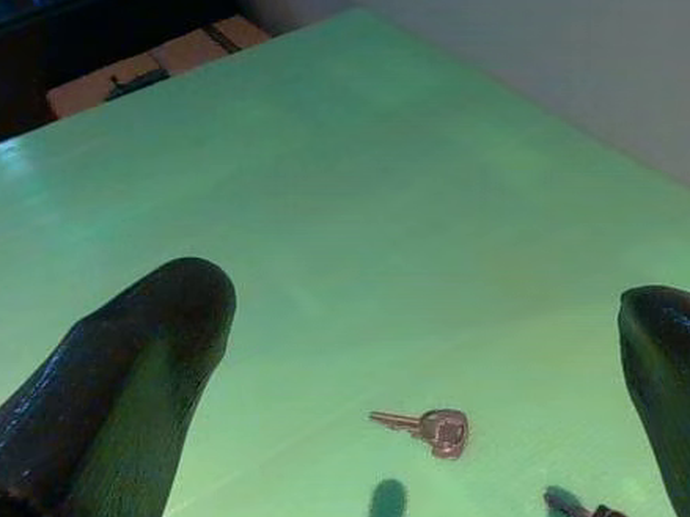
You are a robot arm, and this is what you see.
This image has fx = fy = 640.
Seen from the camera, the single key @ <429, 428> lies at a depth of 13.1 in.
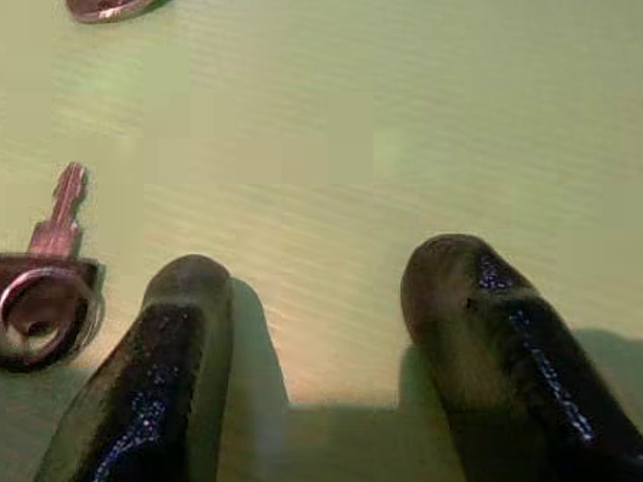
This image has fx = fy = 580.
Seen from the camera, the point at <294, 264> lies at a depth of 4.7 in.
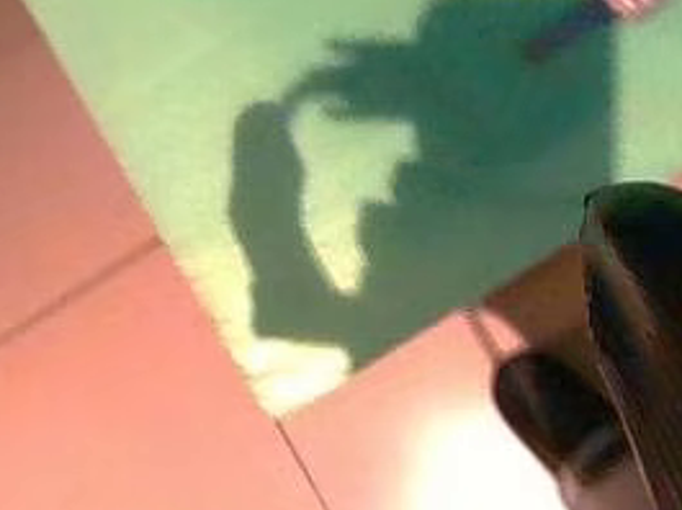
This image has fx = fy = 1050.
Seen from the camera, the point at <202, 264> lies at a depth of 12.6 in.
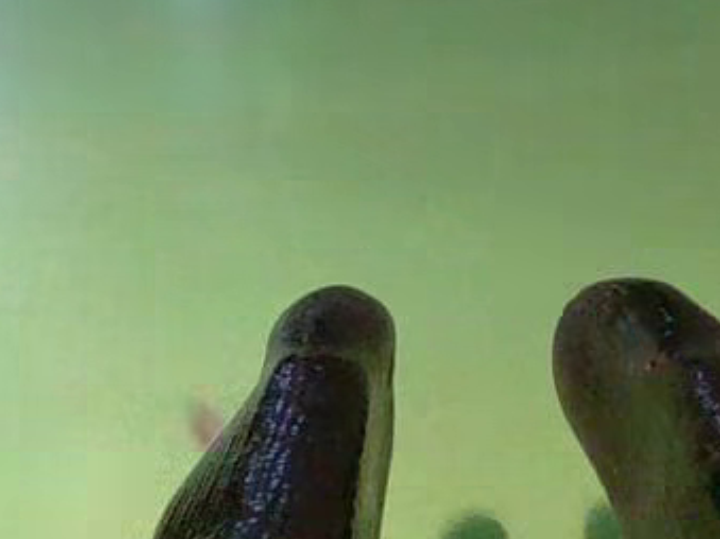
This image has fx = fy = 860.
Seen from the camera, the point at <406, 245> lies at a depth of 9.6 in.
